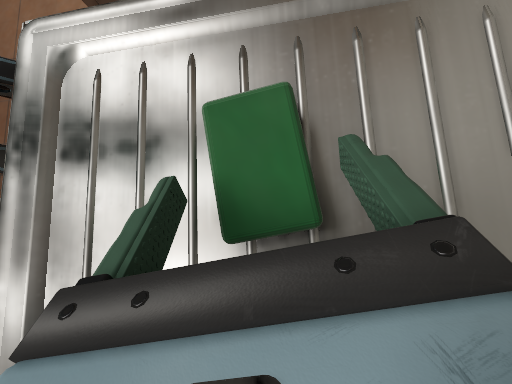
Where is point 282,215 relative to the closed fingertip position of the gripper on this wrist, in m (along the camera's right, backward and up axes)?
(0.015, -0.004, -0.026)

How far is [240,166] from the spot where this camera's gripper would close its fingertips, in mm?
17

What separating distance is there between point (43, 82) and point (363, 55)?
0.28 m

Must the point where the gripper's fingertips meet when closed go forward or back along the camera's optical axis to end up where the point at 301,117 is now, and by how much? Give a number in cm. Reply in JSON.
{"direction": "forward", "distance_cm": 4.2}

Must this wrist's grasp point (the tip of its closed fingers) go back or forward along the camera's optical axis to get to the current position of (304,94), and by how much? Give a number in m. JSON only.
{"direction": "forward", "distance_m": 0.045}

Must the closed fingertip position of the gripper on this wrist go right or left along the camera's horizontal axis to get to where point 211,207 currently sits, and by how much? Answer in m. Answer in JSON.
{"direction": "left", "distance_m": 0.035}

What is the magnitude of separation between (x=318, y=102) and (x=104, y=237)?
0.20m

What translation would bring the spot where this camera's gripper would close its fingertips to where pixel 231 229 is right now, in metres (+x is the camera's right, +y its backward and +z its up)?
(-0.016, -0.008, -0.035)

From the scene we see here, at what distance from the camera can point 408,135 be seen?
18.2 centimetres

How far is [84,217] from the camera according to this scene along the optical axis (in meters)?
0.21

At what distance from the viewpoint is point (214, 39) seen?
0.723 feet

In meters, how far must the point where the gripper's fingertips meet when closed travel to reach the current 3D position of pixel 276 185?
0.02

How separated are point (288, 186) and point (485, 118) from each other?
5.70 inches

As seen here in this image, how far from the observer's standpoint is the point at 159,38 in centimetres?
22.7

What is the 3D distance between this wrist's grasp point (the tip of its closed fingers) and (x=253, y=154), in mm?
18

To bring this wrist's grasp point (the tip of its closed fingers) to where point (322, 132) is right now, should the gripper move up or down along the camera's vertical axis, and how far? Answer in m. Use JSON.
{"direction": "up", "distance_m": 0.032}

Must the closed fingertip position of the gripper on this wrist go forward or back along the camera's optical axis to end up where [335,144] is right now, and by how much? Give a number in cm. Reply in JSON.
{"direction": "forward", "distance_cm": 3.7}

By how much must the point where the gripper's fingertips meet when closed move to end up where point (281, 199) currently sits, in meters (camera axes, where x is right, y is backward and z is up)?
(0.015, -0.006, -0.017)

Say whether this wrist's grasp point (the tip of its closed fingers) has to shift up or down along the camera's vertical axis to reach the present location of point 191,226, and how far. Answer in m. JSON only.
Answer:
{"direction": "down", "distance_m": 0.038}

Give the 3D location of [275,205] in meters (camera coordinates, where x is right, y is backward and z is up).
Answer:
(0.012, -0.158, -0.008)
